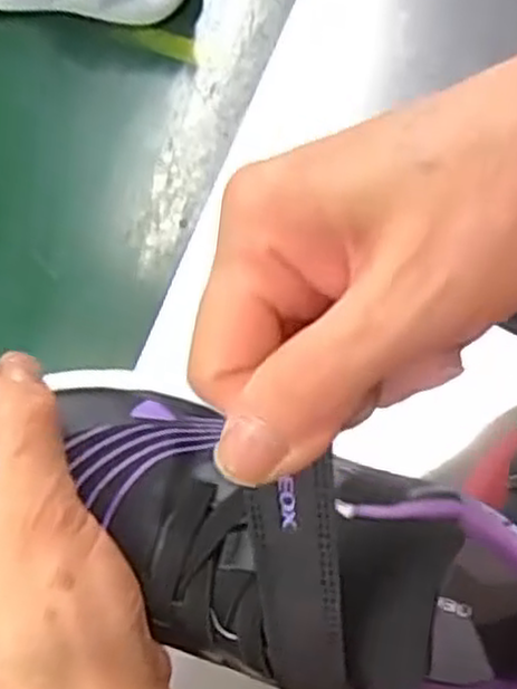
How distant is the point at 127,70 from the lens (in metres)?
0.68

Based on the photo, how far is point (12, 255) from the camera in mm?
623

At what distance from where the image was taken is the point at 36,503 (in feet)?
0.75

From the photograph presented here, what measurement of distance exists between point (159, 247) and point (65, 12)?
0.20m

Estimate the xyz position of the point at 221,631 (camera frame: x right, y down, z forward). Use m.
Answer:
(-0.010, 0.083, 0.231)

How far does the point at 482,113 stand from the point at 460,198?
20 millimetres

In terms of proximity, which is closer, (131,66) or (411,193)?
(411,193)

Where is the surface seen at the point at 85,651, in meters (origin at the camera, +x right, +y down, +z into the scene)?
(-0.045, 0.081, 0.213)

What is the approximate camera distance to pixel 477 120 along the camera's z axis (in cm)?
17.1

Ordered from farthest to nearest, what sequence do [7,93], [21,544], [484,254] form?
[7,93] → [21,544] → [484,254]

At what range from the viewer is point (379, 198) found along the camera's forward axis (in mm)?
169

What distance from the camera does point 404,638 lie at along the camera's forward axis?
7.98 inches

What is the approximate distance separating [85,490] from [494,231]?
0.470ft

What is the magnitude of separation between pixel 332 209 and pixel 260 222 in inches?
0.59

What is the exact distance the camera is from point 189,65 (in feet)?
2.23

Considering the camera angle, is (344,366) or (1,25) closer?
(344,366)

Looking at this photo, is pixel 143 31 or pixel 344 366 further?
pixel 143 31

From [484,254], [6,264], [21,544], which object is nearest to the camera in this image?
[484,254]

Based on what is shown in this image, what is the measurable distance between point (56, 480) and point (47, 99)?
507 millimetres

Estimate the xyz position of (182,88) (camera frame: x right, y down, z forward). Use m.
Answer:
(-0.054, -0.186, 0.659)

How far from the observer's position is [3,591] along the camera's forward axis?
0.22 meters

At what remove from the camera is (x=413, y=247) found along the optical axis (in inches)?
6.39
